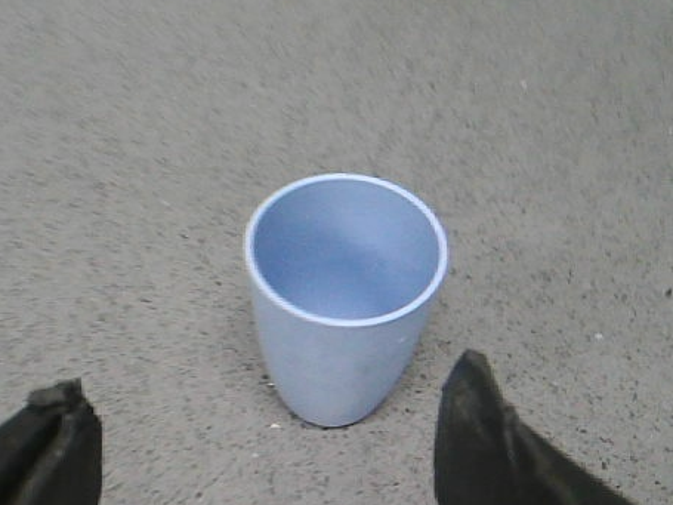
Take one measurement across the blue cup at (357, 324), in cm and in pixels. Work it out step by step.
Real span ≈ 11.0 cm
Endpoints: (333, 173), (371, 411)
Apparent span = √((371 - 333)² + (411 - 173)²) = 241 px
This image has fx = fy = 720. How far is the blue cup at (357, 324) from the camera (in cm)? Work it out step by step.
Distance = focal length · real span / apparent span = 720 · 11.0 / 241 = 32.9 cm
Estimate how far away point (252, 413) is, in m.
0.356
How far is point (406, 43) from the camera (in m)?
0.553
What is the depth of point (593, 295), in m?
0.399
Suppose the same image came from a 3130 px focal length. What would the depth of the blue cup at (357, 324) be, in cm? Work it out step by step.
Distance = focal length · real span / apparent span = 3130 · 11.0 / 241 = 142.9 cm
